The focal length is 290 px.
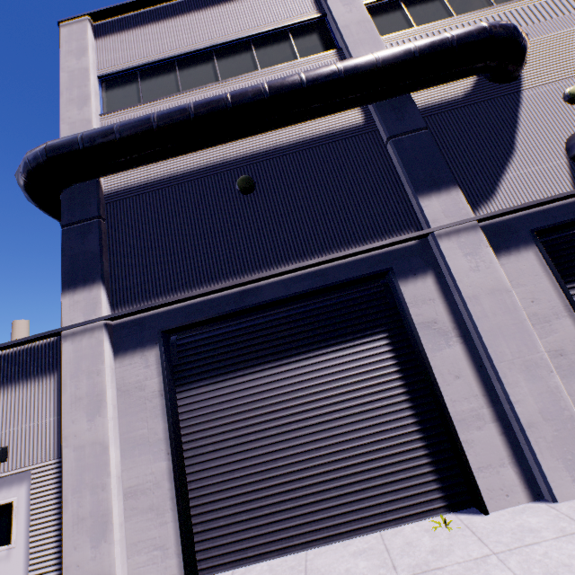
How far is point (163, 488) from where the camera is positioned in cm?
519

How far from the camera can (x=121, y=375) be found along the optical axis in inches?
230

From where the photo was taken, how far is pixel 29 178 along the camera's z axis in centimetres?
647

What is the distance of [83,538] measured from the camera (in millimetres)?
4879

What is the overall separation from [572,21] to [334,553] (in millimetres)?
13478

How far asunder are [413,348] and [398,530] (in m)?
3.10

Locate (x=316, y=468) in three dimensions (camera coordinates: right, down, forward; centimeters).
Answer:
(54, 335, 532)

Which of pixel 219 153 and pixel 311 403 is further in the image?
pixel 219 153

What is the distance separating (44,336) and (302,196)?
6.32 m

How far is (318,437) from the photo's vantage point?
17.9 ft

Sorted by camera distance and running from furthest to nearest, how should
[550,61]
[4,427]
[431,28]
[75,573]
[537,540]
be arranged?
[431,28] → [550,61] → [4,427] → [75,573] → [537,540]

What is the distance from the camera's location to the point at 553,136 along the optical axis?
6598mm

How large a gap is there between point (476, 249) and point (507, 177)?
211cm

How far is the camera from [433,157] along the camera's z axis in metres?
6.46

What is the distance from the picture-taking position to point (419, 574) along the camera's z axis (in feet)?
12.4

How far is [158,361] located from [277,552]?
4038mm

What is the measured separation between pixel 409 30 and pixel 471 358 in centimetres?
882

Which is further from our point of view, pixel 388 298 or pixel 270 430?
pixel 388 298

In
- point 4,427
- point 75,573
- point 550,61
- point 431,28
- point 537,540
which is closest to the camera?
point 537,540

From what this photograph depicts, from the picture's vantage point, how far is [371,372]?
5.73 metres

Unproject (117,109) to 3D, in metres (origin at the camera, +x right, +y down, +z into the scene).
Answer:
(-4.86, -5.09, 8.21)

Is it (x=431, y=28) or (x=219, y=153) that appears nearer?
(x=219, y=153)

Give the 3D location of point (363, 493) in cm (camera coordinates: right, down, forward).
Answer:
(136, 369, 514)
